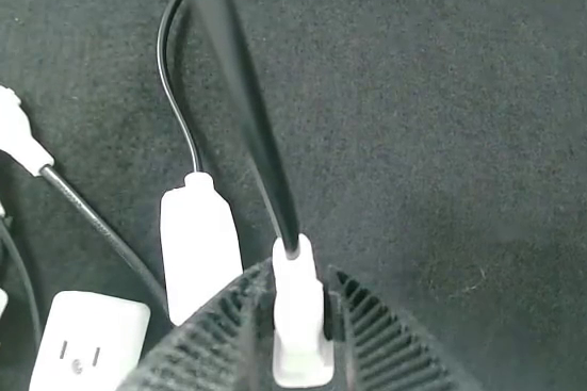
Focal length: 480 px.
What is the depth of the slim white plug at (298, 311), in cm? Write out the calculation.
Real span ≈ 1.2 cm
Edge pixels: (274, 311), (323, 311)
Span in pixels = 323 - 274 = 49 px
Distance = focal length · real span / span in pixels = 480 · 1.2 / 49 = 11.8 cm
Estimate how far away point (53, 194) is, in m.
0.198
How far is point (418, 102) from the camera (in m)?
0.195
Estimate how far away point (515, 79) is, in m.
0.194
